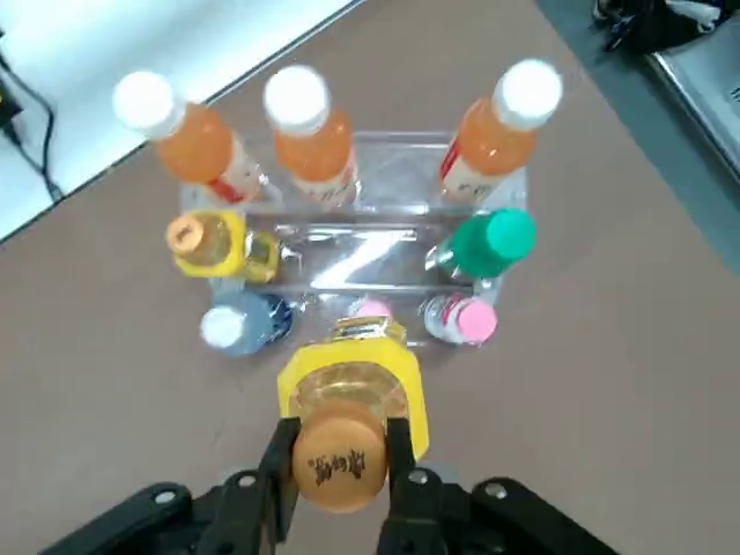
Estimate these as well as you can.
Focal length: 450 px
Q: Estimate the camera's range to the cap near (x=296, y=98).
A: Looks like 27.9 cm.
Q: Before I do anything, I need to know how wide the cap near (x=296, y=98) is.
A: Just about 4.1 cm.
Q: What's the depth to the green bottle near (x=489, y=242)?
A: I'd estimate 36.3 cm.
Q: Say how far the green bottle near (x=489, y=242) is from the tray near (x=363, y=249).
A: ~25.3 cm
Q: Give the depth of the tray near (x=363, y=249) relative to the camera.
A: About 59.3 cm from the camera.
